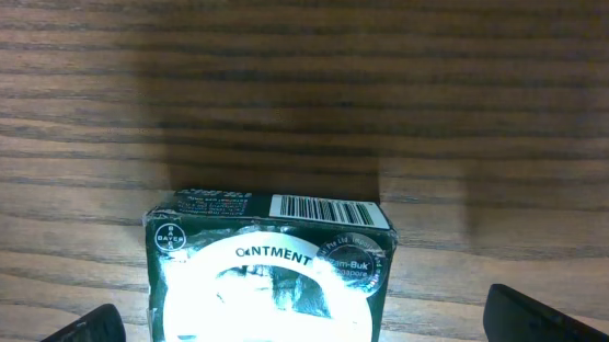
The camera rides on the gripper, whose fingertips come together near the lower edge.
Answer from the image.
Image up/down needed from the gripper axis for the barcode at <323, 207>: up
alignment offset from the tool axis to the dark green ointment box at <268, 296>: 0.6 cm left, 1.3 cm up
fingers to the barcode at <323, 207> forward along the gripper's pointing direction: 1.7 cm
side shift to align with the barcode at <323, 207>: 0.9 cm right
